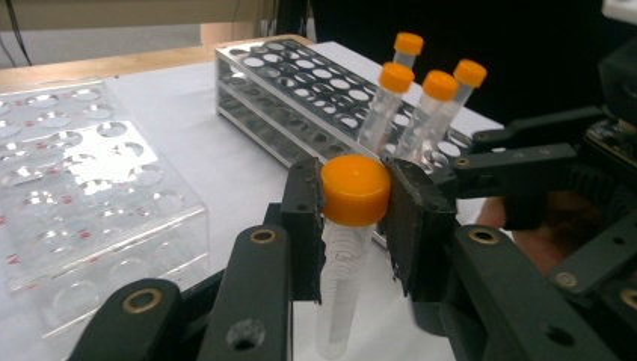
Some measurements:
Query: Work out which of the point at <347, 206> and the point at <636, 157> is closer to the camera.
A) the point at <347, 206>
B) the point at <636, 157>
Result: A)
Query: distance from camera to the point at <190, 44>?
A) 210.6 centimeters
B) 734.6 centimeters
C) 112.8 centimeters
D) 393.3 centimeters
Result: A)
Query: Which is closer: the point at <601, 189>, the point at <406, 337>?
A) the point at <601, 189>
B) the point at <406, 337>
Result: A)
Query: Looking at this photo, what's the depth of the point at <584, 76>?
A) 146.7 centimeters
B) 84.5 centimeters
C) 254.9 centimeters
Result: B)
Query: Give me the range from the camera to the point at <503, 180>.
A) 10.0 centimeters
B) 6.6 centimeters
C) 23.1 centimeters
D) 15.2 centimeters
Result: D)
